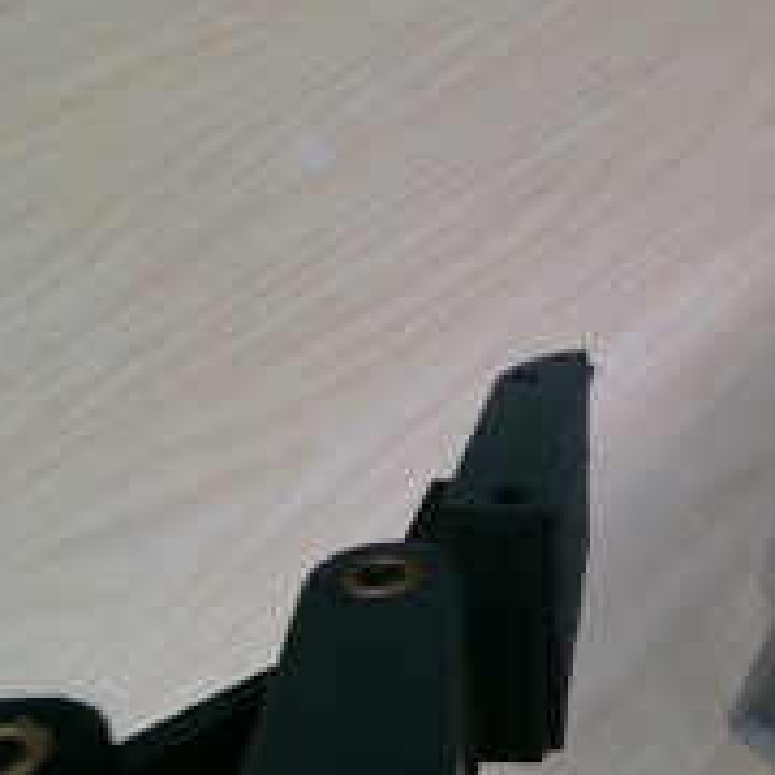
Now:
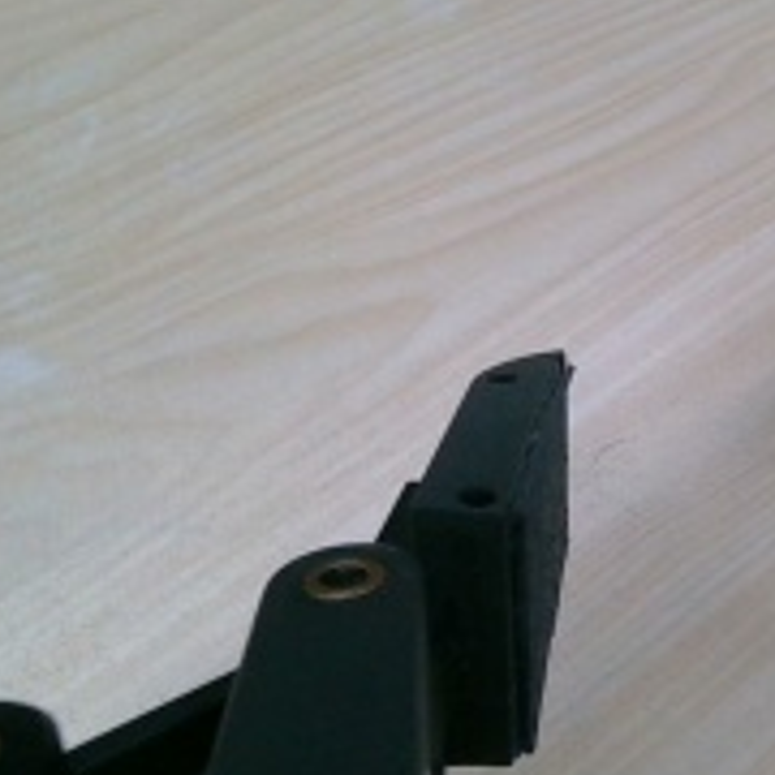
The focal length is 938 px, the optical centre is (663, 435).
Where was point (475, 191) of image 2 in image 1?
[352, 334]
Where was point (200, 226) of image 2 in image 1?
[99, 405]
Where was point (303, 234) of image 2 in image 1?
[193, 399]
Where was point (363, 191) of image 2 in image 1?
[248, 349]
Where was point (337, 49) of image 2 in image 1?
[221, 212]
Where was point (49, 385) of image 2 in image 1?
out of view
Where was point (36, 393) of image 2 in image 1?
out of view
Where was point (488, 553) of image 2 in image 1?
on the gripper
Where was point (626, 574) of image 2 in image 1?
hidden
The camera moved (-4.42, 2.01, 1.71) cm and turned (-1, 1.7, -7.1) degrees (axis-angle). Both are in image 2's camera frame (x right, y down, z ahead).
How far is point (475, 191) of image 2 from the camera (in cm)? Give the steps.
Match in image 1: (352, 334)
Lens distortion: small
Corrected for the turn = (352, 334) rotated by (1, -1.7, 7.1) degrees = (336, 276)
Shift in x = 336 - 475 = -139 px
Pixels from centre = 336 - 663 = -327 px
Depth = (focal length * move right - pixels from centre * move ahead) / shift = (938 * (-4.42) - (-327) * 1.71) / (-139) = (-4145.96 - (-559.17)) / (-139) = -3586.79 / (-139) = 25.8 cm
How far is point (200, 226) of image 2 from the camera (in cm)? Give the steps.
Match in image 1: (99, 405)
Lens distortion: small
Corrected for the turn = (99, 405) rotated by (1, -1.7, 7.1) degrees = (69, 315)
Shift in x = 69 - 200 = -131 px
Pixels from centre = 69 - 663 = -594 px
Depth = (focal length * move right - pixels from centre * move ahead) / shift = (938 * (-4.42) - (-594) * 1.71) / (-131) = (-4145.96 - (-1015.74)) / (-131) = -3130.22 / (-131) = 23.9 cm
